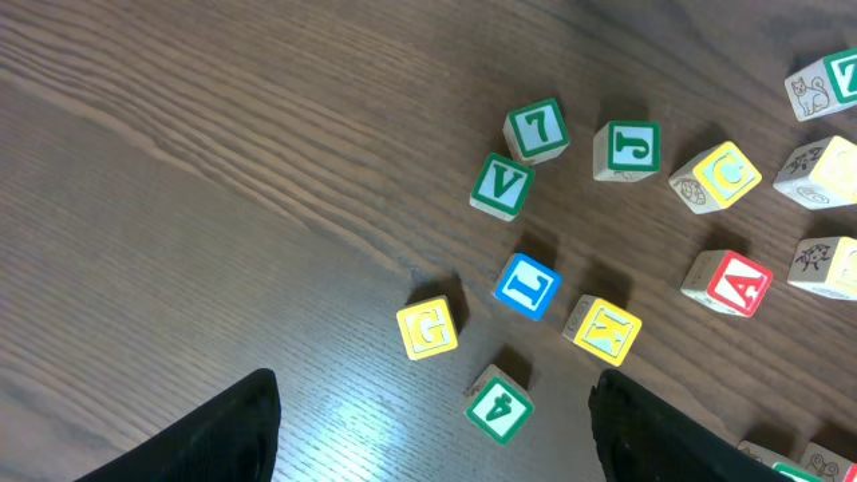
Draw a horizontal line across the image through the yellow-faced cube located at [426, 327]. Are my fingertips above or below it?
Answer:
Below
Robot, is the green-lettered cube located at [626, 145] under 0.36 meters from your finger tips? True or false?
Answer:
True
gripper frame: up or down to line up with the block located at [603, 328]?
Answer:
Down
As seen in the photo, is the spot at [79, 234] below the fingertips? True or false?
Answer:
False
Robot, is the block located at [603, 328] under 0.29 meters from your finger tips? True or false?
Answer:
True
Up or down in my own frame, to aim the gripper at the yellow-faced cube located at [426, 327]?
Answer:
Down
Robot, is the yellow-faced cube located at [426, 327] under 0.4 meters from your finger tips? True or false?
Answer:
True
